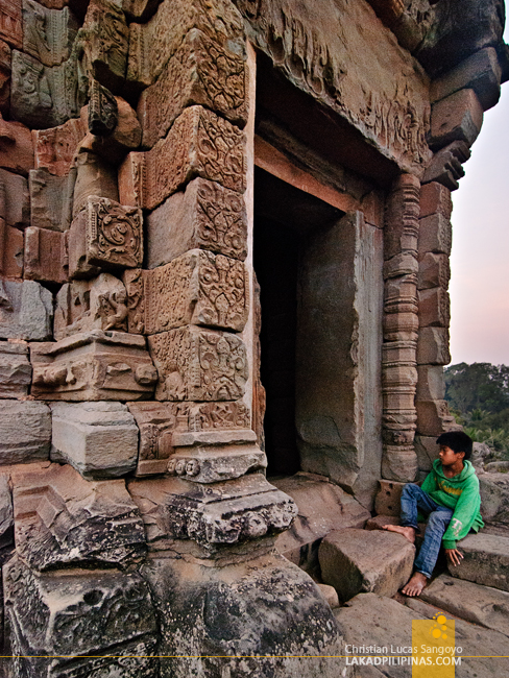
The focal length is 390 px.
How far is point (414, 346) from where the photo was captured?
156 inches

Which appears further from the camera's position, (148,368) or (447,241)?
(447,241)

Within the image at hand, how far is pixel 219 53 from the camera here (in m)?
2.08

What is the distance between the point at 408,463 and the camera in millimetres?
3748

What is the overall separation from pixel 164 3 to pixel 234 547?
9.50ft

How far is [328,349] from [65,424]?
247 centimetres

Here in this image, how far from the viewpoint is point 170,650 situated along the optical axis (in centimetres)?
151

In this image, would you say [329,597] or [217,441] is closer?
[217,441]

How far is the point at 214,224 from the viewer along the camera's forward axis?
200cm

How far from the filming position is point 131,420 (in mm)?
1904

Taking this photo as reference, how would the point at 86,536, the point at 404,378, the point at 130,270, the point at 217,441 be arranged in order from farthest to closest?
the point at 404,378 → the point at 130,270 → the point at 217,441 → the point at 86,536

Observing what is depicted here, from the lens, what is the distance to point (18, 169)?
8.25 ft

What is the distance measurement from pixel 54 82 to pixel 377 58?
2683mm

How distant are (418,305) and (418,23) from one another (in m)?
2.62

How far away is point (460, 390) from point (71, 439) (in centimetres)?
2135

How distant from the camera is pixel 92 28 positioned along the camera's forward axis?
2250 millimetres

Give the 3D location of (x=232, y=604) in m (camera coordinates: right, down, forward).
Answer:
(-0.09, 1.02, 1.50)

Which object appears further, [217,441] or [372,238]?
[372,238]

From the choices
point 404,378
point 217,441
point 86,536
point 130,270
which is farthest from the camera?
point 404,378

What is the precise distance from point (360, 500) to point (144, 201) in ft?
10.3

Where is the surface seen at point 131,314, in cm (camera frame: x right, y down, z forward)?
(-68, -14, 217)

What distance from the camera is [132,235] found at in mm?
2203

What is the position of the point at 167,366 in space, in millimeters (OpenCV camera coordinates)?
(-457, 145, 2041)
